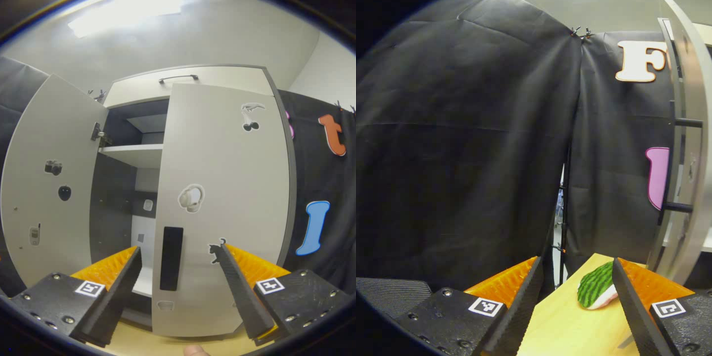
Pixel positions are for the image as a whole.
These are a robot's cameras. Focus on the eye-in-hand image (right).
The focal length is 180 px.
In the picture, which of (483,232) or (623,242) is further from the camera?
(623,242)

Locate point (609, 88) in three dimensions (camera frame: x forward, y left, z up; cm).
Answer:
(67.7, -31.3, 47.1)

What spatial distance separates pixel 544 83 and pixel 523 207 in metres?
0.504

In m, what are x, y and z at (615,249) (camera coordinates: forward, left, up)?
(0.719, -0.360, -0.384)

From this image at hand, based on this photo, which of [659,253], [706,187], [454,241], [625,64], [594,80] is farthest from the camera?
[594,80]

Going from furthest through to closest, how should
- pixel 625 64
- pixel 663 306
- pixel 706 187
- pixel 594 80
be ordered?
1. pixel 594 80
2. pixel 625 64
3. pixel 706 187
4. pixel 663 306

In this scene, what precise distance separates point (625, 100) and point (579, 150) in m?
0.321

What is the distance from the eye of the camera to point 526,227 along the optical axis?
2.061 ft

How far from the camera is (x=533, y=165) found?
1.997 feet

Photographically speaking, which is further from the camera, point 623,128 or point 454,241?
point 623,128

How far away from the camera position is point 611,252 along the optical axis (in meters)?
0.733

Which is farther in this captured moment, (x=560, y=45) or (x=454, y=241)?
(x=560, y=45)

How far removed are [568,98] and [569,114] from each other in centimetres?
8.4

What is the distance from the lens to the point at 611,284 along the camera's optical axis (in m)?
0.410

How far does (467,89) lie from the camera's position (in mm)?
417

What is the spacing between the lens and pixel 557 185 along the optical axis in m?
0.713

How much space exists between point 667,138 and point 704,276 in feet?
1.939

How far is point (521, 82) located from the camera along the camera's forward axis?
524 mm

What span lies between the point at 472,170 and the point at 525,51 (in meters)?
0.500

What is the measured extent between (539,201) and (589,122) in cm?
43.3

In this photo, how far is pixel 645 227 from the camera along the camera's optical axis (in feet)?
2.011

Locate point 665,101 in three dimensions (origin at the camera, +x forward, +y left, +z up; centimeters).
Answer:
(51.3, -48.6, 35.5)

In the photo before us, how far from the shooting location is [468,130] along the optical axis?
0.450 meters
